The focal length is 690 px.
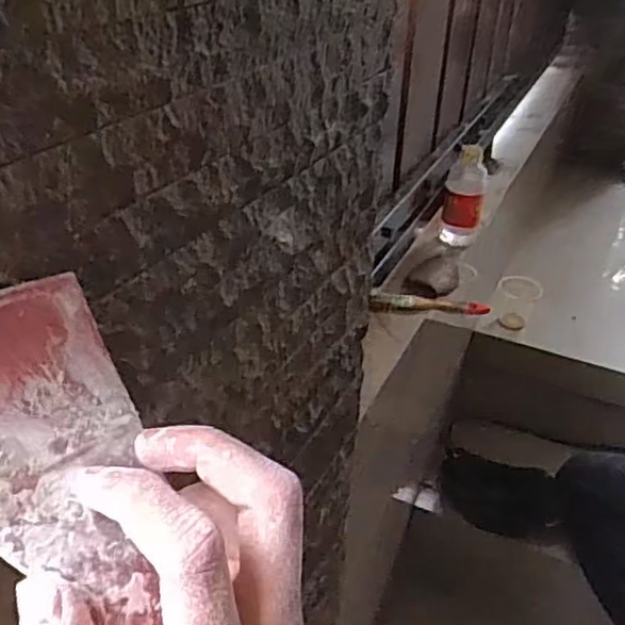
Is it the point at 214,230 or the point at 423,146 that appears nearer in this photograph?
the point at 214,230

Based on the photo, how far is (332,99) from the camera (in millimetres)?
376

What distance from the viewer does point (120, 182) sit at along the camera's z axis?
24.3 centimetres

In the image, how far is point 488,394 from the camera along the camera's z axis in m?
1.394

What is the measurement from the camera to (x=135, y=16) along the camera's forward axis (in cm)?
22.7

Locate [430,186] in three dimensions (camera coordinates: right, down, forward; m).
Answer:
(0.178, -0.189, 1.032)

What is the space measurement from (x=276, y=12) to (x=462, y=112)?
951 millimetres

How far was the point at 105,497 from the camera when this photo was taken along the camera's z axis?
19.7cm

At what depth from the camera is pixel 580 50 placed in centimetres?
221.6

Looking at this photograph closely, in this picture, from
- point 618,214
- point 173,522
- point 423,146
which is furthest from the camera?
point 618,214

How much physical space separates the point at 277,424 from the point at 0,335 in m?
0.250

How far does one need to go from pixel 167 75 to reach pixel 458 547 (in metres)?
1.280

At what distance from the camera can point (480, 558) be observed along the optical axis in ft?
4.374

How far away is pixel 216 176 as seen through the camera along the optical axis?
293mm

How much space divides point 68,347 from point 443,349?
1193 millimetres

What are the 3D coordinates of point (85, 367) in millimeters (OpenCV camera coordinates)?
(-73, 18, 222)

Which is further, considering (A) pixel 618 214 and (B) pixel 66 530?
(A) pixel 618 214

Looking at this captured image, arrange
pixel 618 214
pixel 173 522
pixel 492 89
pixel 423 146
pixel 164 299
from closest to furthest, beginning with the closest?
pixel 173 522
pixel 164 299
pixel 423 146
pixel 492 89
pixel 618 214

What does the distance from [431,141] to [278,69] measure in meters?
0.778

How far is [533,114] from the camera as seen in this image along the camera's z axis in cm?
183.5

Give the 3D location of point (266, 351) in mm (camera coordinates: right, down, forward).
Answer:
(-26, 23, 395)

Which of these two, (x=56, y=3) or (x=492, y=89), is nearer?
(x=56, y=3)

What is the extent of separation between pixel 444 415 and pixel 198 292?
1.168m
